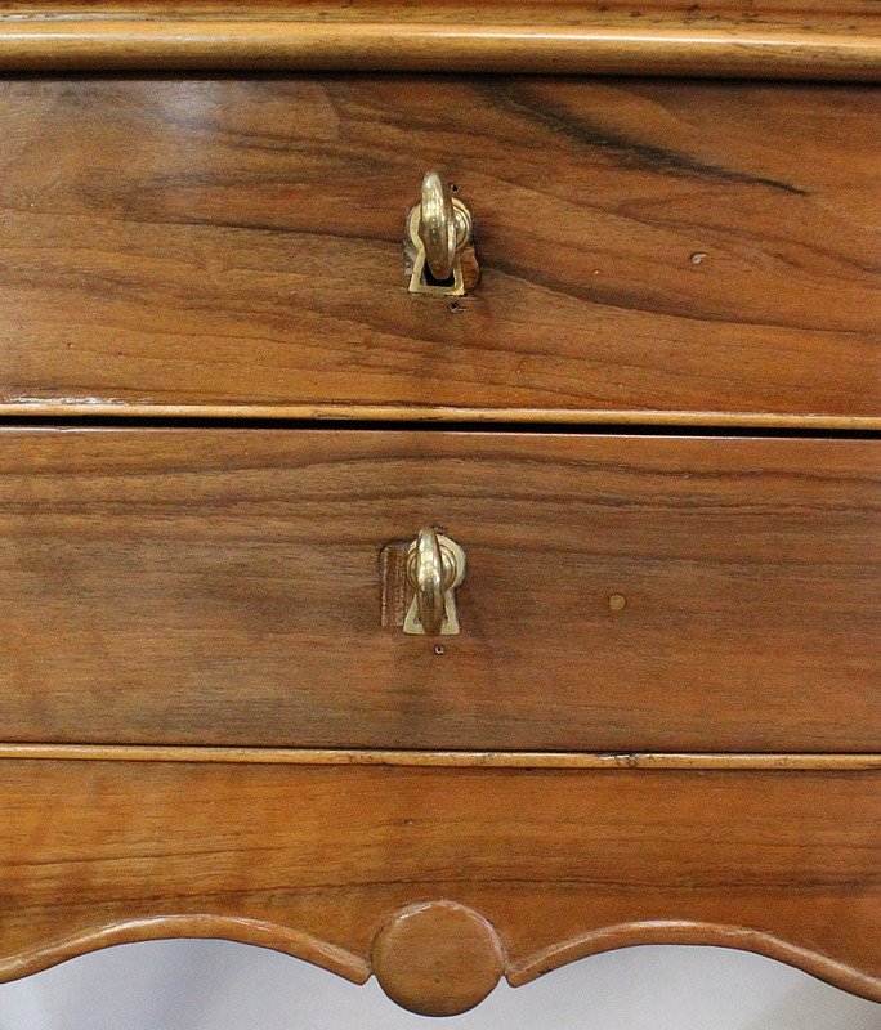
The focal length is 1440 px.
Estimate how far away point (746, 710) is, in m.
0.575
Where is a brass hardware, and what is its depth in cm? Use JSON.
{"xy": [438, 240], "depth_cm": 49.5}
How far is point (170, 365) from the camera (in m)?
0.545
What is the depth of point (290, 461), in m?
0.552
